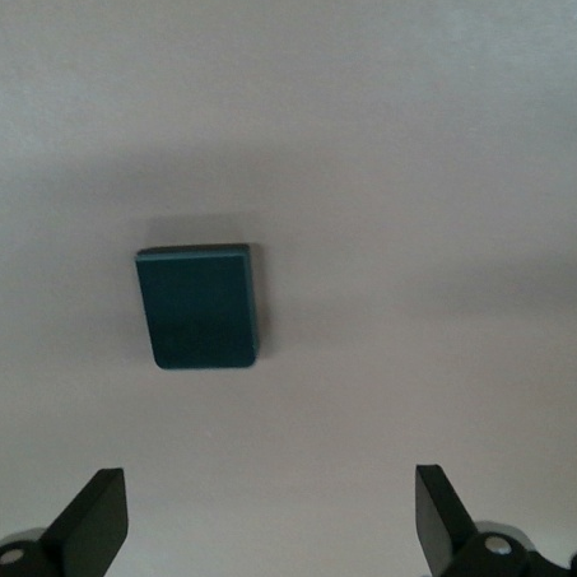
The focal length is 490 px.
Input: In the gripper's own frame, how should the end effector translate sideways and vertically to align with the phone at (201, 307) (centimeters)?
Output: left: 5.3; up: 3.5
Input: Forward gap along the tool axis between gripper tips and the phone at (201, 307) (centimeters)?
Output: 15.7
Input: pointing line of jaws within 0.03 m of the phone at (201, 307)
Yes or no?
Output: No
